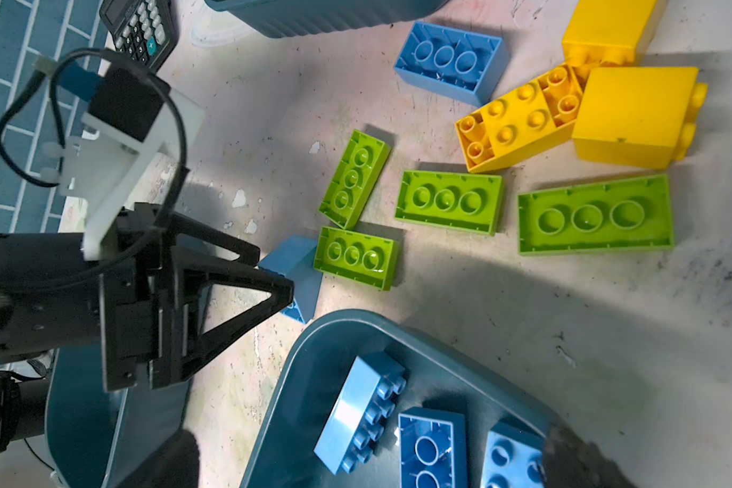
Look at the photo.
[INFO] the lime green lego at x=616, y=215 est. width: 1.2 inches
[INFO] range to the lime green lego at x=616, y=215: 6.8 inches
[INFO] Euclidean the green brick at x=353, y=255–the black calculator at x=137, y=16: 19.9 inches
